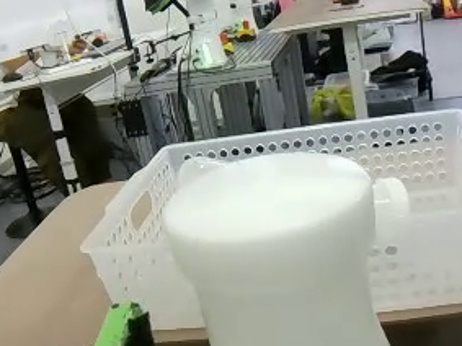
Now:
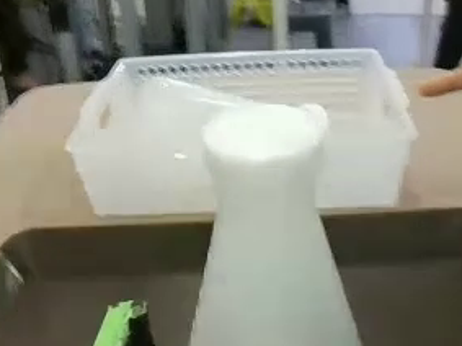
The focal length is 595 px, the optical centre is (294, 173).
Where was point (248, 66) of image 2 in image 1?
[306, 139]
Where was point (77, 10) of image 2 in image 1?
[154, 115]
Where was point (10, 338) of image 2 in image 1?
out of view
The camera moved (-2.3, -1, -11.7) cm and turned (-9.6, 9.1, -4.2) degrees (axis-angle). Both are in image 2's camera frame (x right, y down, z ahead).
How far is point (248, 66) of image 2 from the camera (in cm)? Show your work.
Match in image 1: (306, 139)
Lens distortion: small
With the camera's turn undone = (306, 139) rotated by (9.6, -9.1, 4.2) degrees = (216, 34)
Disparity in x = 216 − 248 = -32 px
Pixels from centre = 216 − 294 = -78 px
Depth = (focal length × move right − pixels from centre × move ahead) ÷ disparity = (595 × (-2.3) − (-78) × (-11.7)) ÷ (-32) = (-1368.5 − 912.6) ÷ (-32) = -2281.1 ÷ (-32) = 71.3 cm
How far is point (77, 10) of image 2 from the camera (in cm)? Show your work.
Match in image 1: (154, 115)
Lens distortion: too large to triangulate
Depth by eye ≈ 255.8 cm
